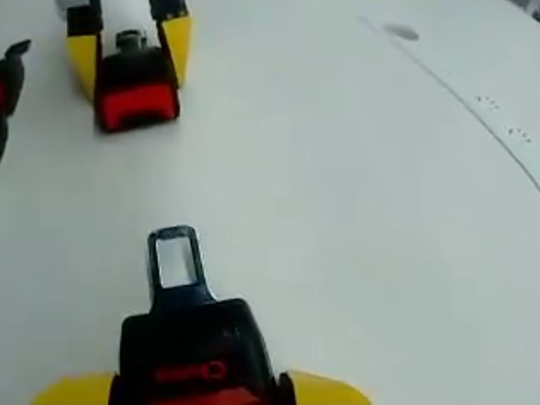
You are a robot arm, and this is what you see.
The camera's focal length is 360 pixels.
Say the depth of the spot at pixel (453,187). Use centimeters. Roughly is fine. 20
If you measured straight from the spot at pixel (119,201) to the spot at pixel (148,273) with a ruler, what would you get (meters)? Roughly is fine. 0.05
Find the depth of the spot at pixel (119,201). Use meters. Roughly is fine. 0.17
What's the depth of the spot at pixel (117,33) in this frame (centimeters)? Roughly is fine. 29
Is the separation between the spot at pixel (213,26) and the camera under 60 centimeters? yes
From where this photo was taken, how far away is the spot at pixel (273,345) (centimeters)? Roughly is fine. 13
